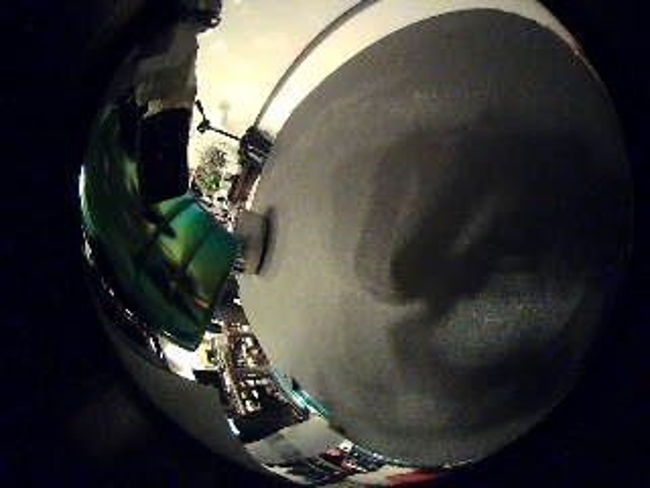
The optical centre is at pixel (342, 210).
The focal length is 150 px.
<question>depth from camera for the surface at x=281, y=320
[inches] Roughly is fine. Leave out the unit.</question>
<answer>8</answer>
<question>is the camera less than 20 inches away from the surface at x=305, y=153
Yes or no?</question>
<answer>Yes.</answer>
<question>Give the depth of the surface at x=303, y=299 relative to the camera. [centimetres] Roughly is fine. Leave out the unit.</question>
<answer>18</answer>
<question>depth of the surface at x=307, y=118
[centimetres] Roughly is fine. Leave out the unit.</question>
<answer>42</answer>
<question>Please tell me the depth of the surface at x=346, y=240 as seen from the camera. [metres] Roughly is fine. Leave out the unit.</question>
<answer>0.16</answer>
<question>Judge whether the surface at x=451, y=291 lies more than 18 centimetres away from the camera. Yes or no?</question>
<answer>No.</answer>
